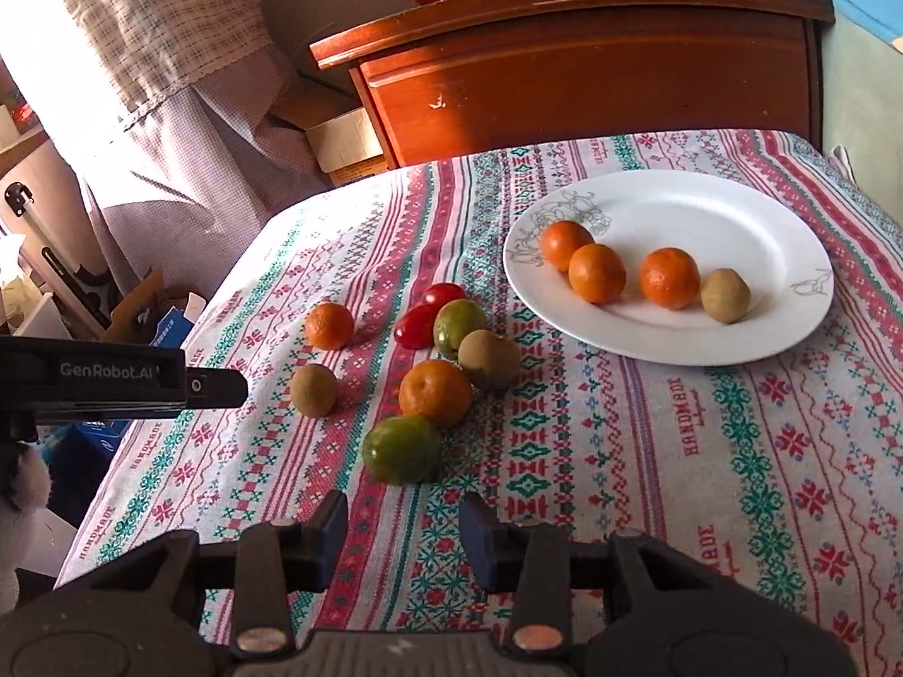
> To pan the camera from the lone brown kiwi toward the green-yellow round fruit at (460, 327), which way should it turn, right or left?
Right.
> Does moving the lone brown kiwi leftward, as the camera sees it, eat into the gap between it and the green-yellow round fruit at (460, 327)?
No.
